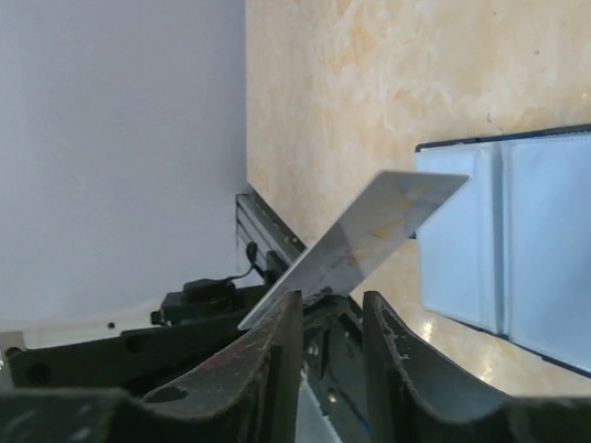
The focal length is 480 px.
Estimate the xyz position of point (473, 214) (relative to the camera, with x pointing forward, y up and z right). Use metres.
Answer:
(0.240, 0.004, 0.093)

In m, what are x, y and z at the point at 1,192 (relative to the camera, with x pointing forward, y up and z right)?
(0.703, 0.040, -0.404)

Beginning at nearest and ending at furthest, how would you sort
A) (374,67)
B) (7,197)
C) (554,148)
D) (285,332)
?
(285,332), (554,148), (374,67), (7,197)

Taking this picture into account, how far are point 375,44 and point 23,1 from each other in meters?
0.518

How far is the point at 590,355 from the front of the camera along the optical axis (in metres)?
0.176

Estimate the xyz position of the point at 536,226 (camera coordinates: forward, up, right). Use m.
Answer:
(0.200, -0.002, 0.106)

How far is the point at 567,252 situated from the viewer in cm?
18.5

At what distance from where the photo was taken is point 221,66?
0.737 metres

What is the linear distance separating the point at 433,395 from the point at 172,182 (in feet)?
2.424

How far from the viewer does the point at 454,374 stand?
80 mm

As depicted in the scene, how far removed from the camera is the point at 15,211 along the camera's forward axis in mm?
716

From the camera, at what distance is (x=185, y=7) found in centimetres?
69.6

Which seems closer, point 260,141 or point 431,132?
point 431,132

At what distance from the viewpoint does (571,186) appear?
181mm

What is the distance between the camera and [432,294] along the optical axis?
27.7 cm

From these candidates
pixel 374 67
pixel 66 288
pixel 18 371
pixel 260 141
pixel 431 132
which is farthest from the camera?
pixel 66 288

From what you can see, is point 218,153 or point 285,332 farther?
point 218,153

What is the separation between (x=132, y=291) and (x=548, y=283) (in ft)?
2.375

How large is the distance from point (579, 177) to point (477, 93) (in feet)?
0.276

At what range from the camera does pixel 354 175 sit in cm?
39.1

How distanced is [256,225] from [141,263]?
0.223 metres

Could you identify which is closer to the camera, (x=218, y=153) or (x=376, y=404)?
(x=376, y=404)

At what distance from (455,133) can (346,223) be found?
0.486 feet
